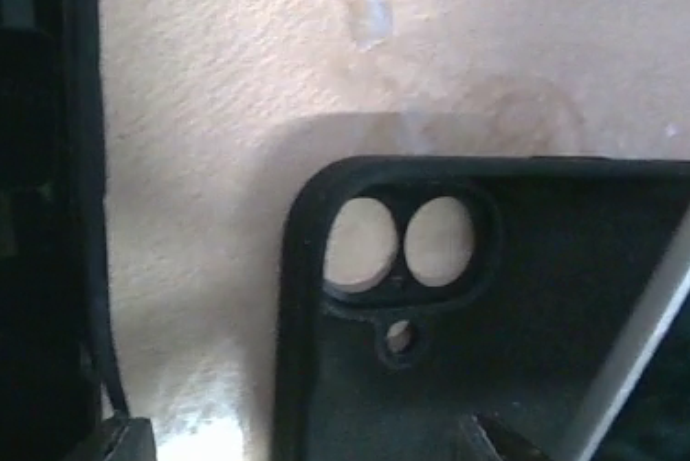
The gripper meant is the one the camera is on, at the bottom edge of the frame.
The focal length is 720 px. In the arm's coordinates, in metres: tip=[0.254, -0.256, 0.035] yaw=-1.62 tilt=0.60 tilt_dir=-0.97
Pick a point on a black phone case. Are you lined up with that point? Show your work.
Black phone case: at (573, 234)
Going straight down, the gripper lands at: (231, 397)
Gap right in the picture ≈ 0.073 m
Gap up in the picture ≈ 0.022 m
Picture right, in the arm's axes = (cos(yaw), sin(yaw)) = (cos(-1.62), sin(-1.62)) = (-0.049, -0.999)
Picture up, in the arm's axes = (-sin(yaw), cos(yaw)) = (0.999, -0.049)
Move = gap right · picture right + gap up · picture up = 0.073 · (-0.049, -0.999) + 0.022 · (0.999, -0.049) = (0.018, -0.074) m
Target = tip + move = (0.254, -0.256) + (0.018, -0.074) = (0.272, -0.330) m
Length of the move = √(0.018² + (-0.074)²) = 0.076 m
Lined up (within 0.02 m)? 0.076 ≥ 0.02, so no
